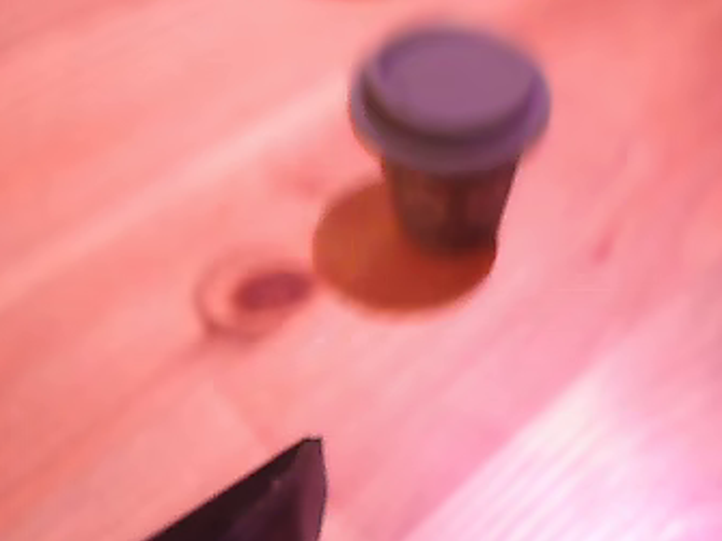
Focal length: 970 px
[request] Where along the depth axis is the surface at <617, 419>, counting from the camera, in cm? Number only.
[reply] 17.7
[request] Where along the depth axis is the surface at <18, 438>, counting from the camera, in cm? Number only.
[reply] 18.2
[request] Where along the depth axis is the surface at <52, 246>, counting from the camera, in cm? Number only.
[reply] 20.5
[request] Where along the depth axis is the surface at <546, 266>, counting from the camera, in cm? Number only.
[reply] 19.7
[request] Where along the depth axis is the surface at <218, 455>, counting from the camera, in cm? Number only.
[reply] 17.8
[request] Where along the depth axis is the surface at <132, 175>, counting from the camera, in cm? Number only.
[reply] 21.5
